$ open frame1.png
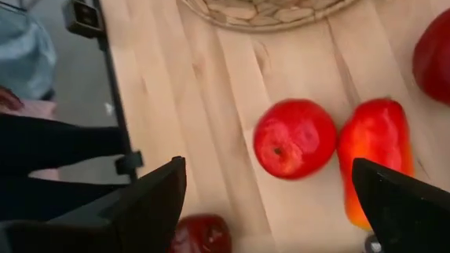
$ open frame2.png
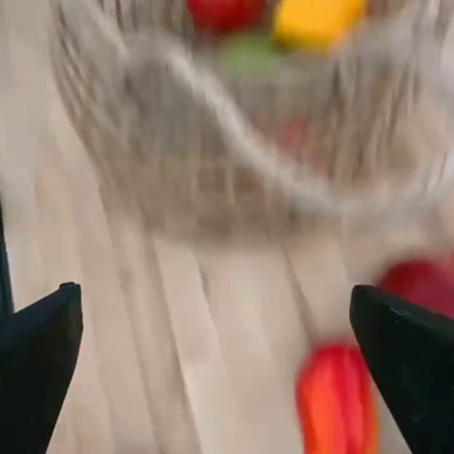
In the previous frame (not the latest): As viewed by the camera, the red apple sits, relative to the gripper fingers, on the right.
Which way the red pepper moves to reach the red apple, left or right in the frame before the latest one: right.
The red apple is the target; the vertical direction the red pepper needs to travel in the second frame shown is up.
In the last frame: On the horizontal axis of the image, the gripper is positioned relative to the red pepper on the left.
